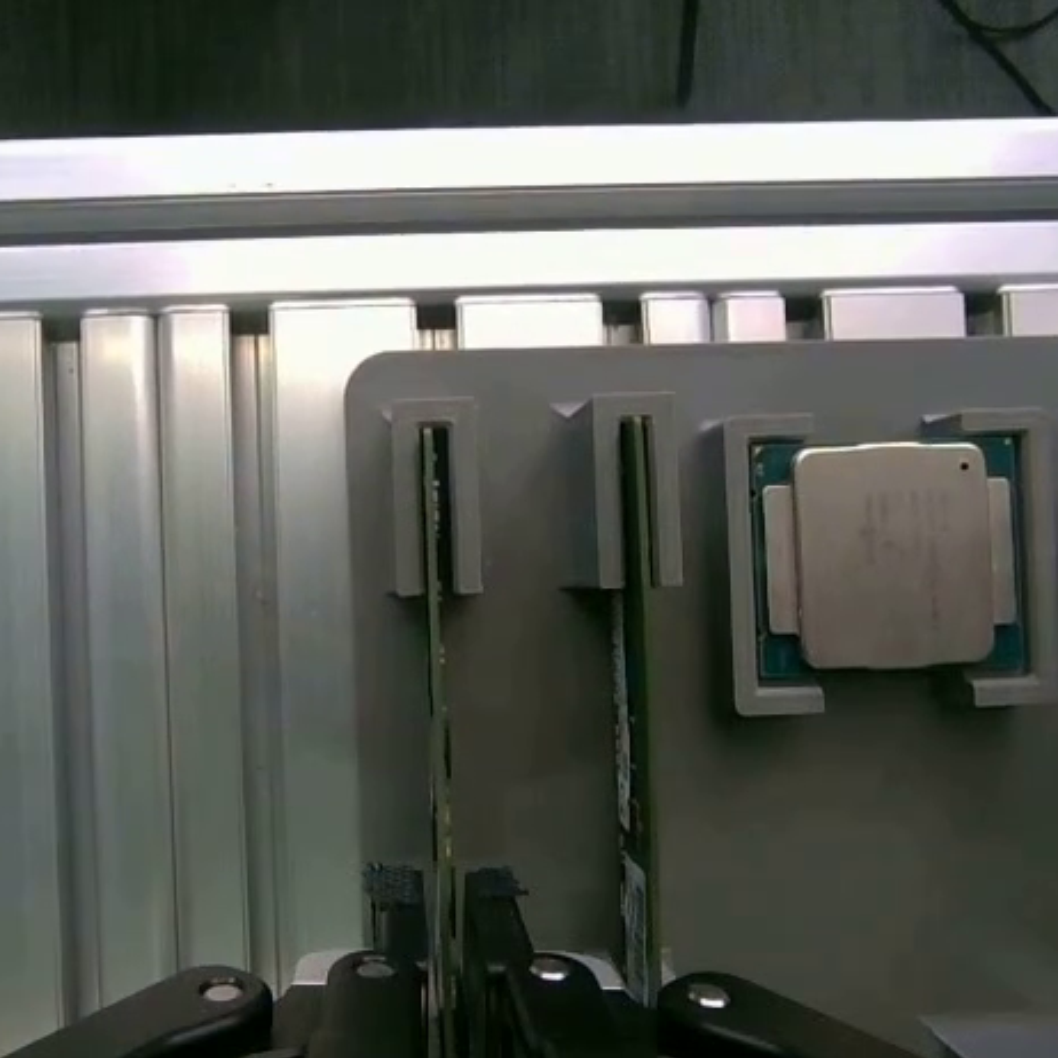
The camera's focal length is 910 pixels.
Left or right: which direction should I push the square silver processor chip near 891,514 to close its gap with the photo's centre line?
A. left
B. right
A.
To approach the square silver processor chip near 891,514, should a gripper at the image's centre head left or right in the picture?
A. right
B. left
A.
